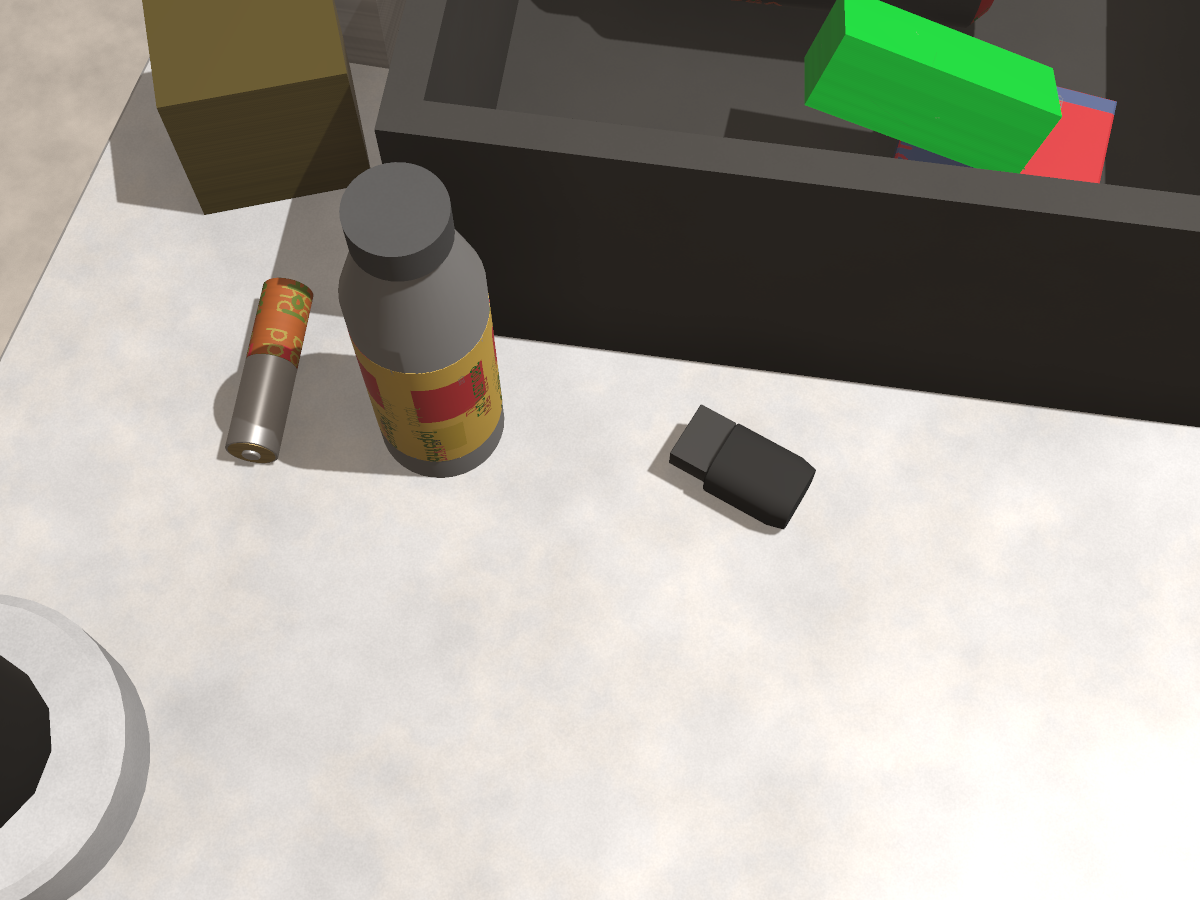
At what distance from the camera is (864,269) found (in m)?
0.456

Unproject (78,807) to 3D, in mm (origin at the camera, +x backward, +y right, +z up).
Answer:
(-431, -154, -105)

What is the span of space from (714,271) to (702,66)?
0.143m

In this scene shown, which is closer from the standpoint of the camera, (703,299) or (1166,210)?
(1166,210)

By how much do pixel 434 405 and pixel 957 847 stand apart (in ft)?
0.709

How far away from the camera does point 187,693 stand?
1.576 ft

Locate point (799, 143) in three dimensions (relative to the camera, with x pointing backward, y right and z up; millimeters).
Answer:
(-564, 77, 118)

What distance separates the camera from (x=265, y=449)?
0.500m

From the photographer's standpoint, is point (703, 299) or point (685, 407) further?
point (685, 407)

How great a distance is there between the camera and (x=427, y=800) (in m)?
0.467

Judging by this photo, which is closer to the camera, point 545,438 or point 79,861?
point 79,861

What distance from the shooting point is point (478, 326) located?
1.422 ft

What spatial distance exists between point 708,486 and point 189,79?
0.224 m

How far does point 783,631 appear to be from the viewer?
49.0 cm

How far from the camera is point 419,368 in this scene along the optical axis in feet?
1.421

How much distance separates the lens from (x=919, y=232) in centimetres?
43.3

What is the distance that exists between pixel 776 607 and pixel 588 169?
0.163m
